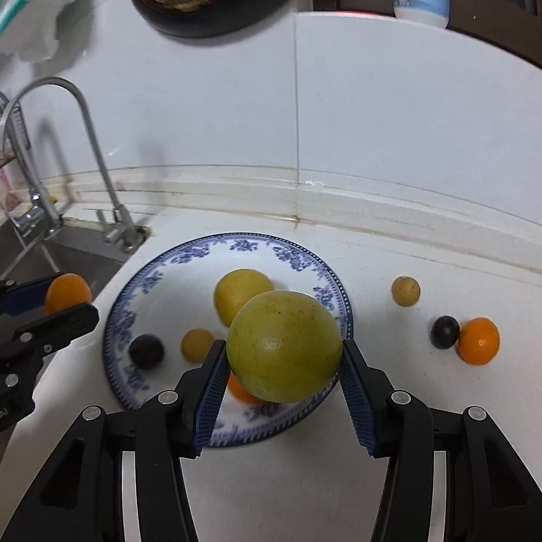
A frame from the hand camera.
What's the distance to the yellow fruit at (283, 342) from the camera position? Use cm. The depth of the yellow fruit at (283, 342) is 9.5 cm.
Ignore everything else; how wide is the yellow fruit at (283, 342)? Use cm. From the image, the width of the yellow fruit at (283, 342) is estimated at 4.5 cm.
Estimate the distance from the camera to the blue-patterned plate at (168, 300). Use cm. From the viewpoint of this photo, the blue-patterned plate at (168, 300) is 24.1 cm away.
